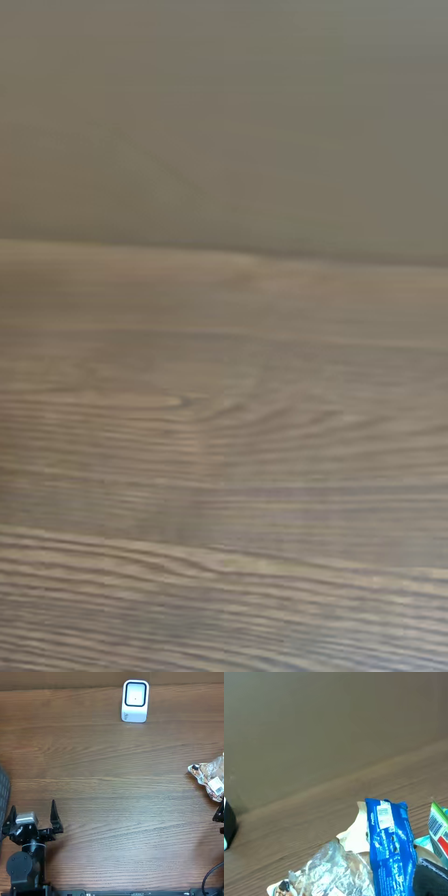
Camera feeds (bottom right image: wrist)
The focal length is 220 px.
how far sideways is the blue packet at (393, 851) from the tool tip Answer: Right by 97 mm.
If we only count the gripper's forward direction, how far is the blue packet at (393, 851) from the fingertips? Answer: About 122 mm.
